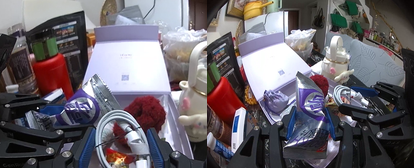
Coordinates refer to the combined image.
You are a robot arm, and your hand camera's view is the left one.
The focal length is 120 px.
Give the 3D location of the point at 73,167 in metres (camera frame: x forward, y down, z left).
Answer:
(0.066, 0.053, 0.022)

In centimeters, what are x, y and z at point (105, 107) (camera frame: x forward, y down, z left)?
(15.8, 3.0, -0.3)

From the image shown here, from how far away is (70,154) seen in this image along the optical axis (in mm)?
74

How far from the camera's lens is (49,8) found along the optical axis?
461 millimetres

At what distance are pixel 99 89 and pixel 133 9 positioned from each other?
1.603 feet

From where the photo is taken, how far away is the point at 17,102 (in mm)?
143

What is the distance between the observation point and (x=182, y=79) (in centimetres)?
38.4

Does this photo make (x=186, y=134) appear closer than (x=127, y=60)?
Yes

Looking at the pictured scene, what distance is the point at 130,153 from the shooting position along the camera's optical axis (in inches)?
7.38

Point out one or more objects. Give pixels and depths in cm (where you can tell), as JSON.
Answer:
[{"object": "black printed bag", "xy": [67, 40], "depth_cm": 38.6}, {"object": "red flask", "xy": [51, 74], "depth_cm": 31.3}, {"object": "fluffy red scrunchie", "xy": [144, 112], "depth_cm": 18.7}, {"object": "coiled white charging cable", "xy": [121, 140]}]

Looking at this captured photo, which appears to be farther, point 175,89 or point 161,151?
point 175,89

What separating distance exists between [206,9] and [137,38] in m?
3.662

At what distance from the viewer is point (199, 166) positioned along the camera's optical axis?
0.049m

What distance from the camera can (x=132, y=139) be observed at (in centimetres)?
10.0

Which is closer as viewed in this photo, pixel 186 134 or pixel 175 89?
pixel 186 134

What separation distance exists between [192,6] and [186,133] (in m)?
3.852

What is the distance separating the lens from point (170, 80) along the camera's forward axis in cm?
40.3

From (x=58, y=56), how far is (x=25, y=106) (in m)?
0.216
